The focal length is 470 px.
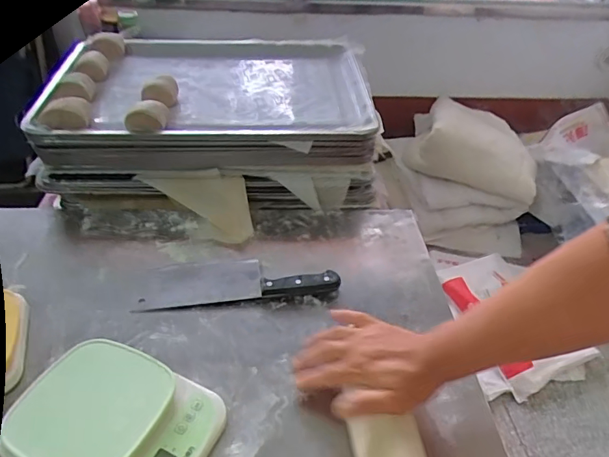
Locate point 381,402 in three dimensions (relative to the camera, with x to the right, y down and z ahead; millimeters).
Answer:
(76, 170, 458)

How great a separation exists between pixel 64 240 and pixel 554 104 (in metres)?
2.201

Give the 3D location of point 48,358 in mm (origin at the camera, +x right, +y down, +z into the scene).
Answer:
(-304, 154, 556)

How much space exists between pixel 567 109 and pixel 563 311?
6.373ft

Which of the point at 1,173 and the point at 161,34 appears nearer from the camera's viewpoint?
the point at 1,173

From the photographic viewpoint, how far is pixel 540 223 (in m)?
1.890

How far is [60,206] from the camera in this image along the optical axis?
862 millimetres

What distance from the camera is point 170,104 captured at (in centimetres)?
85.1

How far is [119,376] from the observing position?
20.16 inches

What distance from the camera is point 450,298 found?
1525mm

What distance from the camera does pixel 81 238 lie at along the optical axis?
726 millimetres

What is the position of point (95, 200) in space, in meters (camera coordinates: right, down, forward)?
(-0.372, -0.050, 0.834)

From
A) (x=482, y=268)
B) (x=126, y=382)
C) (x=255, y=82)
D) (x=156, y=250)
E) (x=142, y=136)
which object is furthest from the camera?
(x=482, y=268)

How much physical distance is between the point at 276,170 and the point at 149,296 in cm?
31.1

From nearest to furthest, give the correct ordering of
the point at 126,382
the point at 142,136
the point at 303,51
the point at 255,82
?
1. the point at 126,382
2. the point at 142,136
3. the point at 255,82
4. the point at 303,51

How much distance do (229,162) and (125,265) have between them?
0.253 metres

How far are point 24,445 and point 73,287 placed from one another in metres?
0.237

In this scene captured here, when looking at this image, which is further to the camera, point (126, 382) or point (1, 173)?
point (1, 173)

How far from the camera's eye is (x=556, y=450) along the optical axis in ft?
4.108

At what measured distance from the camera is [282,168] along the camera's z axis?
0.814 metres

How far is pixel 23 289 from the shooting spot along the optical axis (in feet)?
2.066

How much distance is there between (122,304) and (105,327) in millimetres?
37
